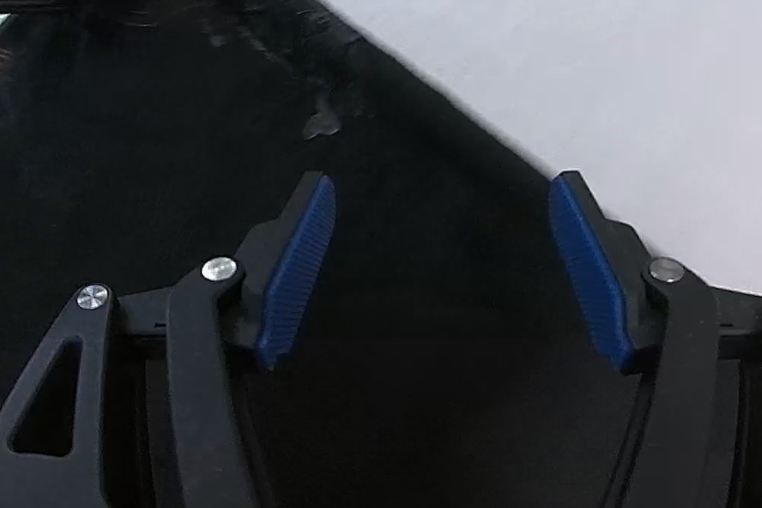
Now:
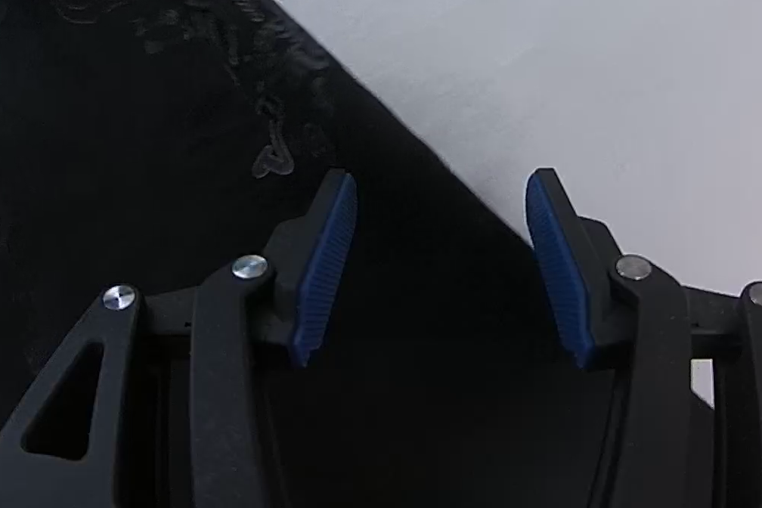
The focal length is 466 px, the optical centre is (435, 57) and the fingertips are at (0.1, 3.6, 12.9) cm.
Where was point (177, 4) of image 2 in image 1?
[235, 11]
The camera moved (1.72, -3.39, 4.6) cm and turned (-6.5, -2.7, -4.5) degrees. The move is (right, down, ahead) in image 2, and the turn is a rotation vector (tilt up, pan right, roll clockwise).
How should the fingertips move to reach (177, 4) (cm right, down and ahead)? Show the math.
Match in image 1: (235, 11)
Lens distortion: too large to triangulate
Depth ~ 19.3 cm
Right of the camera ~ -12.1 cm
Down from the camera ~ -2.5 cm
Offset = (right, down, depth) - fingertips = (-12.1, -2.5, 19.3) - (0.1, 3.6, 12.9) = (-12.2, -6.1, 6.4) cm
Between the fingers? no
